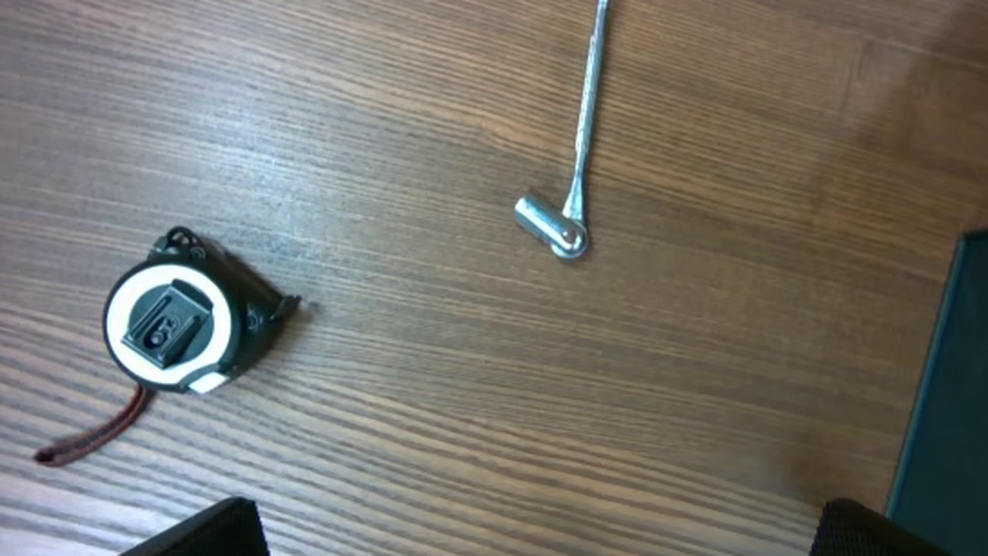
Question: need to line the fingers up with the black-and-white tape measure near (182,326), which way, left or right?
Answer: Left

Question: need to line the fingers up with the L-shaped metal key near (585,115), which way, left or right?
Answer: Right

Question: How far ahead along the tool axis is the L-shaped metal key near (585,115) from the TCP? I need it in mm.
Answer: 206 mm

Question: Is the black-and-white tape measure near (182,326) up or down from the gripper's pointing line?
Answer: Down

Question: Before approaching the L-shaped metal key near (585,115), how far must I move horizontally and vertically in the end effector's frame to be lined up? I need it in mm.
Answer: Right: 19 mm; up: 38 mm

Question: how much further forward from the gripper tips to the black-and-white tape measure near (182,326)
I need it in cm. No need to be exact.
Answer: 13 cm

